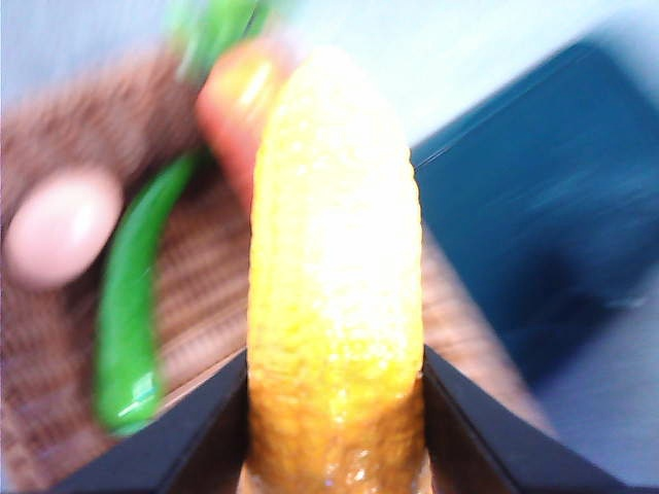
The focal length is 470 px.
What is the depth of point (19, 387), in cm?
20.2
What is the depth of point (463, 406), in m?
0.089
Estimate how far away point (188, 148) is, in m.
0.275
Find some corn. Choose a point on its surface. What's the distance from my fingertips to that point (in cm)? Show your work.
Where the fingertips would meet: at (341, 359), depth ≈ 12.3 cm
Corn: at (336, 288), depth ≈ 9.1 cm
Ahead = object depth − fingertip depth = 9.1 − 12.3 = -3.2 cm
Right of the fingertips ≈ -0.1 cm
Down from the fingertips ≈ -2.2 cm
Straight-line distance = √(ahead² + right² + down²) = √((-3.2)² + (-0.1)² + (-2.2)²) = 3.9 cm
